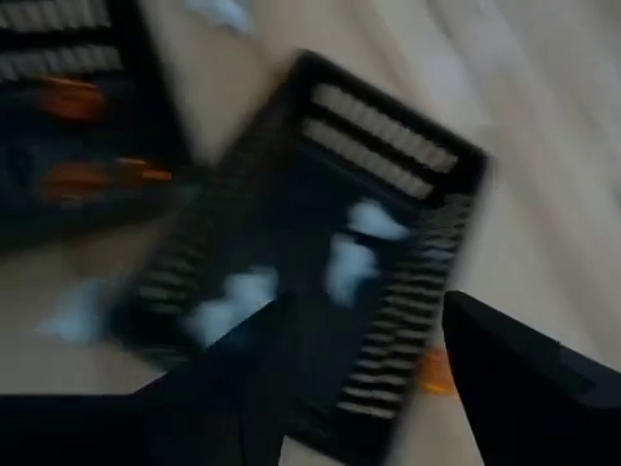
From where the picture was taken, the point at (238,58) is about 27.0 centimeters away.
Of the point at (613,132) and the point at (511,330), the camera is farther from the point at (613,132).
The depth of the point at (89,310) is 19.4 centimeters.
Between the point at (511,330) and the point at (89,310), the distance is 18.0 centimeters.
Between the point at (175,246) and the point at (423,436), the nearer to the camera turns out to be the point at (175,246).
